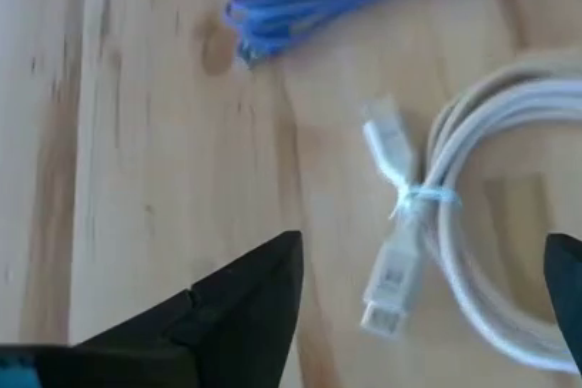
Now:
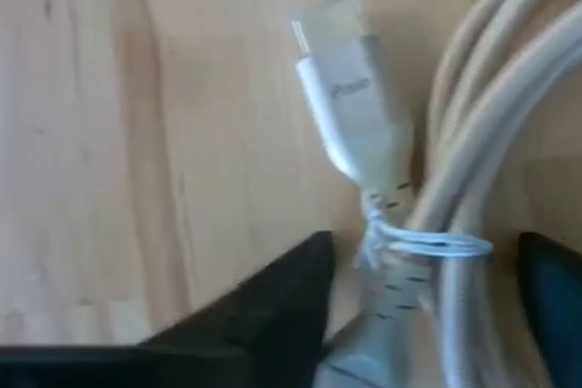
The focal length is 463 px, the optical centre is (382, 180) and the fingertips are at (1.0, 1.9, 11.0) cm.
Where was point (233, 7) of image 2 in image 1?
[332, 107]
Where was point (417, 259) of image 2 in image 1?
[427, 201]
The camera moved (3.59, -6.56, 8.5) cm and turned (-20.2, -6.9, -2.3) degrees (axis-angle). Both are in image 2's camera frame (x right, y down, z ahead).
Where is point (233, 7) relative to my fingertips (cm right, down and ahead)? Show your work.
Match in image 1: (332, 107)
Lens distortion: small
Corrected for the turn = (332, 107) rotated by (20.2, 6.9, 2.3) degrees = (393, -79)
Disparity in x = 393 - 233 = 160 px
Pixels from centre = 393 - 382 = 11 px
Depth = (focal length · move right - pixels from centre · move ahead) / disparity = (463 · 3.59 - 11 · 8.5) / 160 = (1662.17 - 93.5) / 160 = 1568.67 / 160 = 9.8 cm
Right of the camera = (x - centre x) · depth / focal length = (233 - 382) · 9.8 / 463 = -3.2 cm
Down from the camera = (y - centre y) · depth / focal length = (7 - 180) · 9.8 / 463 = -3.7 cm
Offset = (right, down, depth) - fingertips = (-3.2, -3.7, 9.8) - (1.0, 1.9, 11.0) = (-4.2, -5.6, -1.2) cm
Between the fingers? no
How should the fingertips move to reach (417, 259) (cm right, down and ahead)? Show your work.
Match in image 1: (427, 201)
Lens distortion: small
Corrected for the turn = (427, 201) rotated by (20.2, 6.9, 2.3) degrees = (491, 35)
Disparity in y = 35 - 259 = -224 px
Pixels from centre = 35 - 180 = -145 px
Depth = (focal length · move down - pixels from centre · move ahead) / disparity = (463 · (-6.56) - (-145) · 8.5) / (-224) = (-3037.28 - (-1232.5)) / (-224) = -1804.78 / (-224) = 8.1 cm
Right of the camera = (x - centre x) · depth / focal length = (417 - 382) · 8.1 / 463 = 0.6 cm
Down from the camera = (y - centre y) · depth / focal length = (259 - 180) · 8.1 / 463 = 1.4 cm
Offset = (right, down, depth) - fingertips = (0.6, 1.4, 8.1) - (1.0, 1.9, 11.0) = (-0.4, -0.5, -2.9) cm
Between the fingers? maybe
